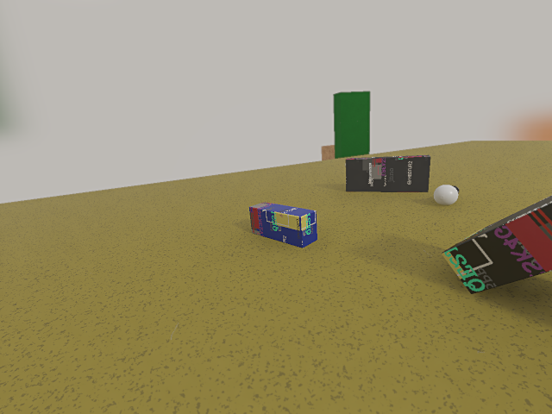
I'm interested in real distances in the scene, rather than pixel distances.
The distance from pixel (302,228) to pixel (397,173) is 0.253 meters.
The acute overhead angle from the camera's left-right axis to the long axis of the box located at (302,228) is 44 deg.
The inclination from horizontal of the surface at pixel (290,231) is 90 deg.
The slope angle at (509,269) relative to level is 90 deg.
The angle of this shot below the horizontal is 16 deg.
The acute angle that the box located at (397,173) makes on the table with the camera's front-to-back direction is 66 deg.
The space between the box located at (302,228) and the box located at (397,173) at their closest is 0.201 meters.
